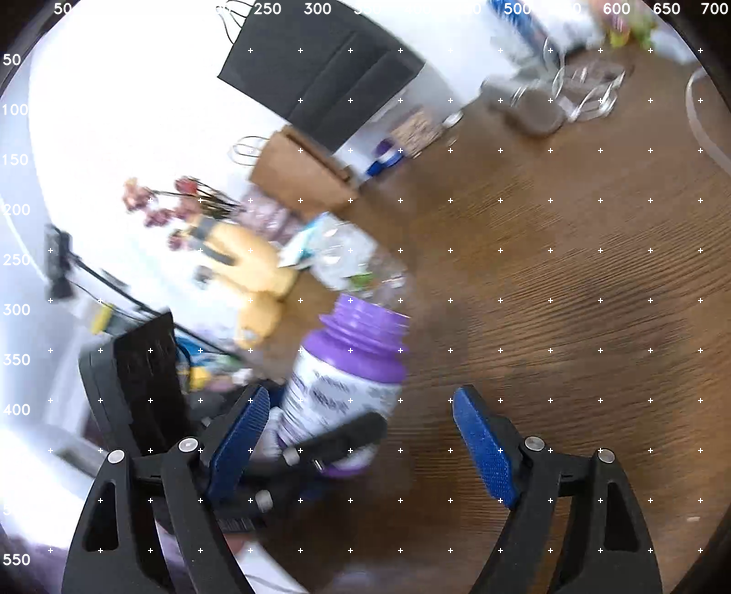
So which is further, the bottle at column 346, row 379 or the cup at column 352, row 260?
The cup.

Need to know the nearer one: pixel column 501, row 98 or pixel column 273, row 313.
Pixel column 501, row 98.

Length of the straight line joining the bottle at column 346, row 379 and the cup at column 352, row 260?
0.14m.

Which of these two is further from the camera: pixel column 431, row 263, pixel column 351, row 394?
Pixel column 431, row 263.

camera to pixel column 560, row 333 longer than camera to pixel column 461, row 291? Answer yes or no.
No.

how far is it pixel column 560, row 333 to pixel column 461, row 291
0.10m.

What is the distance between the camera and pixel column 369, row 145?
0.59m.

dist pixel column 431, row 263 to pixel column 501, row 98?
0.25m.

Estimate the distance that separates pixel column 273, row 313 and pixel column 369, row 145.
0.46m.

